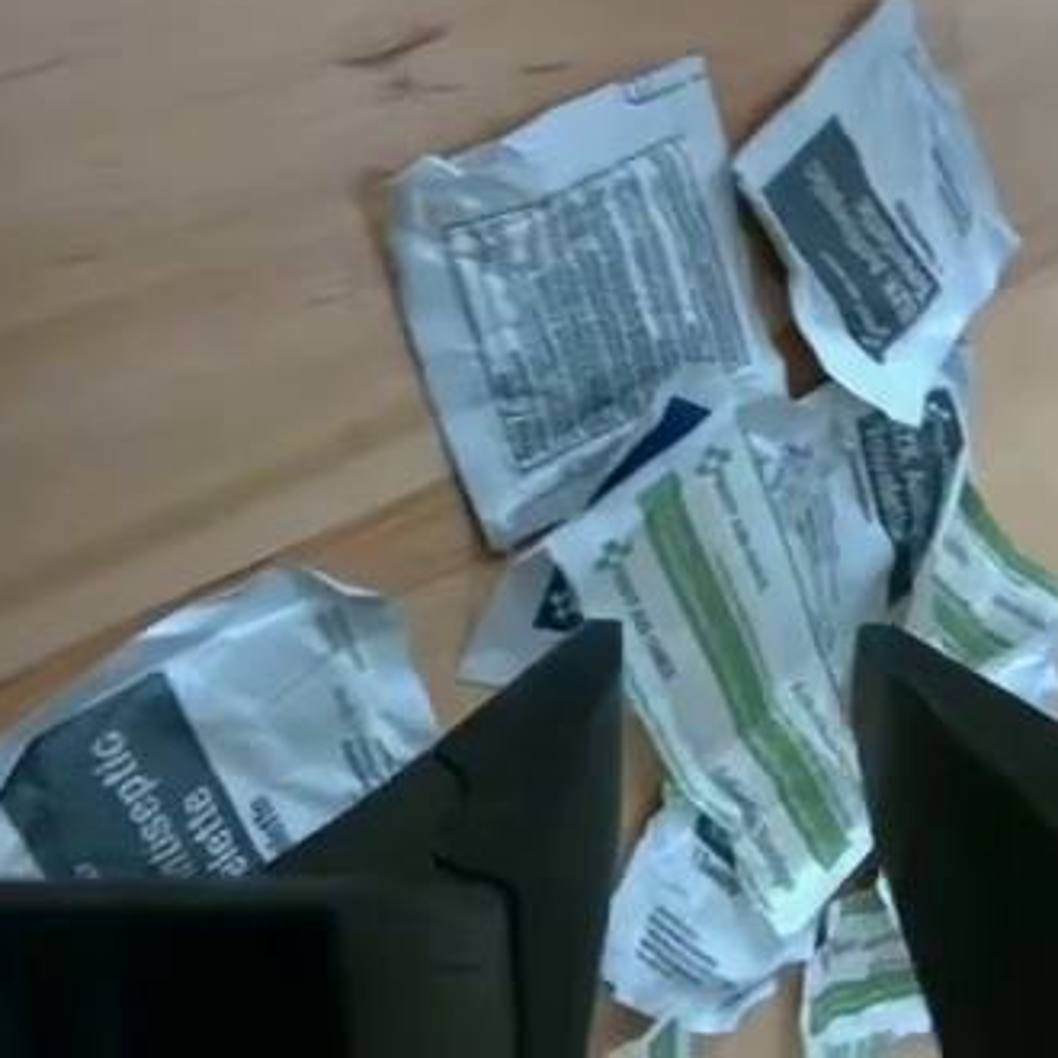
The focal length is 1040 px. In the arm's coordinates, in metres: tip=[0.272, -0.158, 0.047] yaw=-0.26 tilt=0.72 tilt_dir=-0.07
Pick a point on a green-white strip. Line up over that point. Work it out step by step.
Green-white strip: at (738, 626)
Spot straight below the gripper: (527, 582)
Error right in the image ≈ 0.035 m
Error up in the image ≈ -0.014 m
Image right, in the arm's axes = (cos(yaw), sin(yaw)) = (cos(-0.26), sin(-0.26)) = (0.966, -0.257)
Image up, in the arm's axes = (-sin(yaw), cos(yaw)) = (0.257, 0.966)
Move = error right × image right + error up × image up = 0.035 × (0.966, -0.257) + (-0.014) × (0.257, 0.966) = (0.030, -0.023) m
Target = tip + move = (0.272, -0.158) + (0.030, -0.023) = (0.302, -0.181) m
Length of the move = √(0.030² + (-0.023)²) = 0.038 m
Already lined up (within 0.02 m)? 0.038 ≥ 0.02, so no
